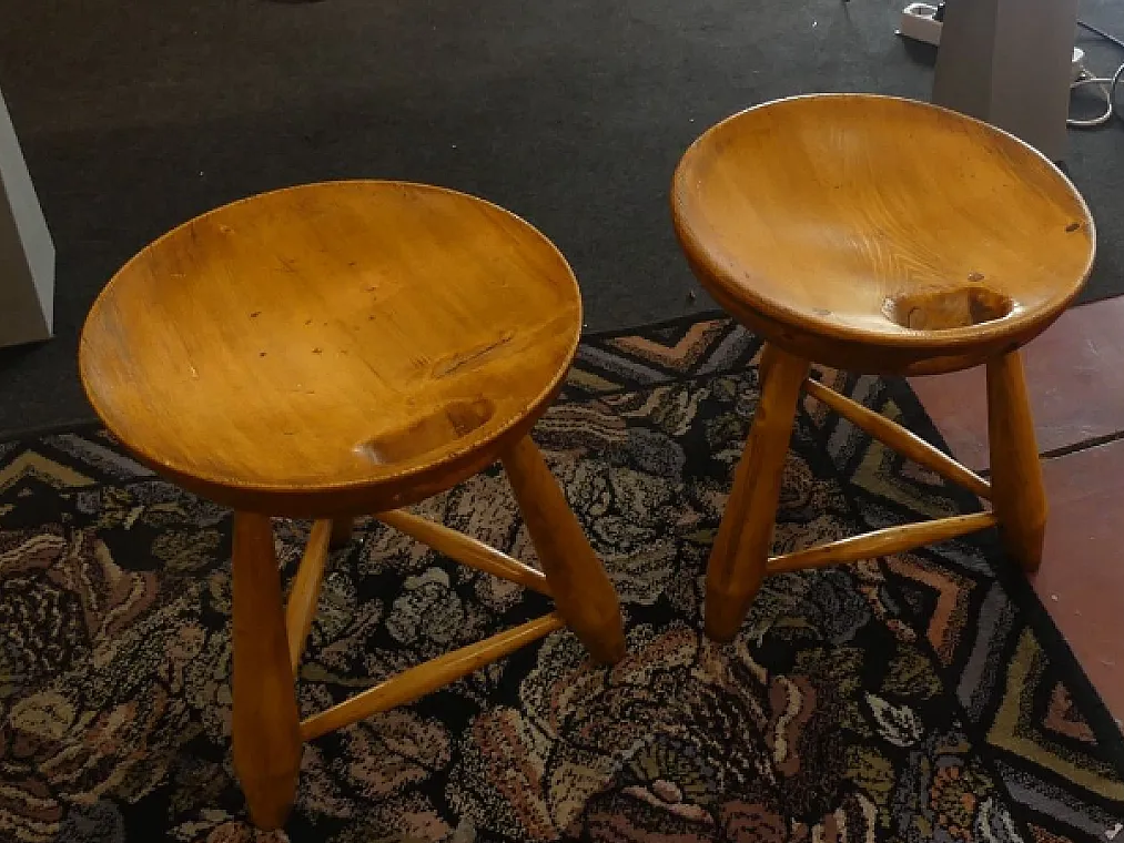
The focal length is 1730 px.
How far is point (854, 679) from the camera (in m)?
1.51
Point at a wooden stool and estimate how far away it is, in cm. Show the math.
Pixel: (346, 415)
Opposite edges: (312, 188), (392, 704)
Apparent size = sqrt((392 - 312)**2 + (704 - 188)**2) = 522 px
Actual size ~ 38.2 cm
Distance = focal length * actual size / apparent size = 1730 * 38.2 / 522 = 126.6 cm
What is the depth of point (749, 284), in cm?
128.0
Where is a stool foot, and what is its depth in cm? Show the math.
Pixel: (261, 677)
Opposite edges: (250, 515), (272, 826)
Apparent size = sqrt((272 - 250)**2 + (826 - 515)**2) = 312 px
Actual size ~ 23.8 cm
Distance = focal length * actual size / apparent size = 1730 * 23.8 / 312 = 132.0 cm
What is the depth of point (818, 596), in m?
1.58
